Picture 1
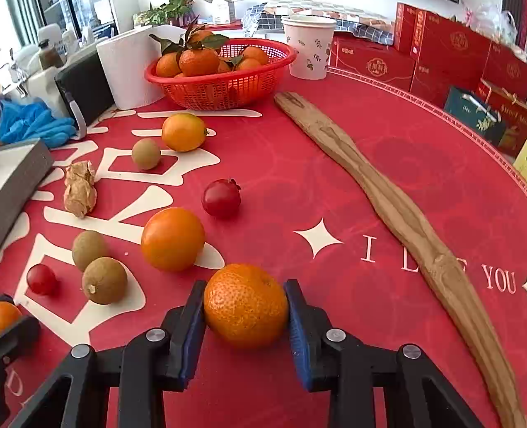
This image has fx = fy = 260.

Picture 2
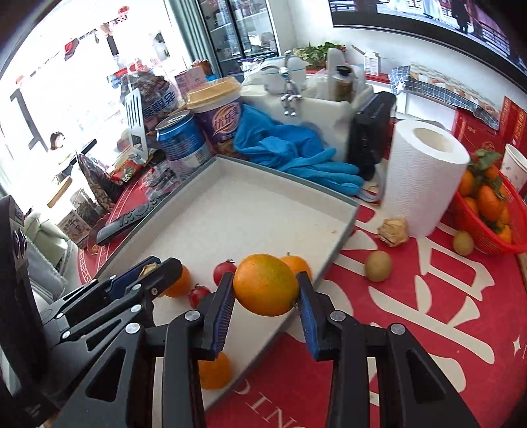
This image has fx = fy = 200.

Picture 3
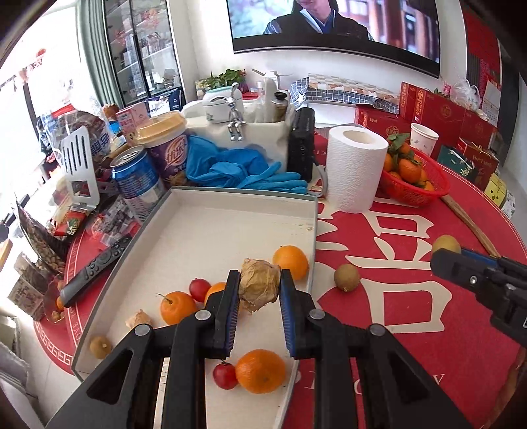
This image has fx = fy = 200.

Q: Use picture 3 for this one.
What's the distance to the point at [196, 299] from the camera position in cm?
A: 17.8 centimeters
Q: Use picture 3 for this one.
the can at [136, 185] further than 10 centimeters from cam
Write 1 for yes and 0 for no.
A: 1
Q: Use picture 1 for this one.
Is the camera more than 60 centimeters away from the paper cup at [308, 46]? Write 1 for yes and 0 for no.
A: 0
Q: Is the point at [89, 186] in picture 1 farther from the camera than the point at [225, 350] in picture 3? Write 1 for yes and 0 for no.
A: 1
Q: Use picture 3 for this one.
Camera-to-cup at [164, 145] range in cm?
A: 24.1 centimeters
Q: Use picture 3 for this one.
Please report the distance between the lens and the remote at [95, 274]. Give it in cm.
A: 20.3 centimeters
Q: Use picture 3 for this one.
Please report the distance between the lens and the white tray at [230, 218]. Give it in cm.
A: 26.6 centimeters
